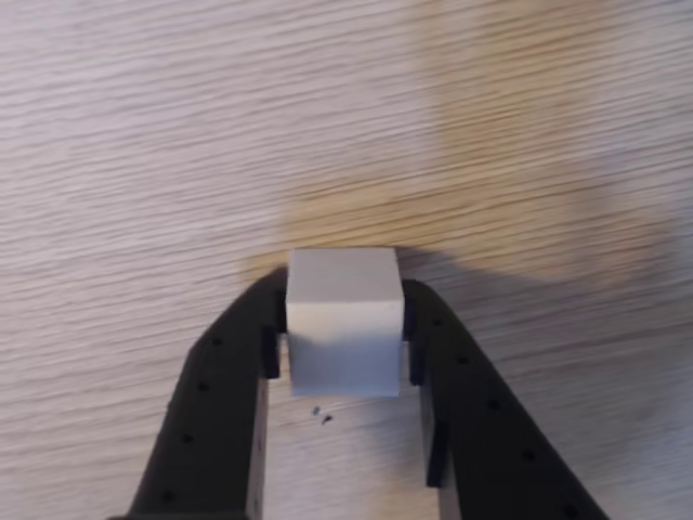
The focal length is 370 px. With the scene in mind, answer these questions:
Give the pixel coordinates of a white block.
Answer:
[341,325]

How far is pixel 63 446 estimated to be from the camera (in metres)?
0.119

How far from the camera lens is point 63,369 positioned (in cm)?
11.2

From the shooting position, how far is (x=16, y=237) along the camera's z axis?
10.1 cm

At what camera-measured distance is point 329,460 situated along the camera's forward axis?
13.0cm

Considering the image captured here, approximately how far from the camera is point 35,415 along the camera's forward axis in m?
0.115
